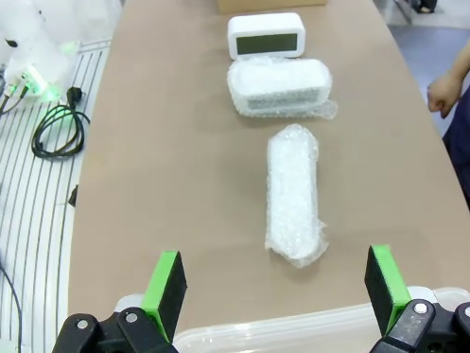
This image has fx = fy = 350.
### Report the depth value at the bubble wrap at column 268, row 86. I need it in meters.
0.487 meters

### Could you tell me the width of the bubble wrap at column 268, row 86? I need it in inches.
3.7 inches

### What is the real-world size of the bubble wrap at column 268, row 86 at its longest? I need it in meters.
0.150 meters

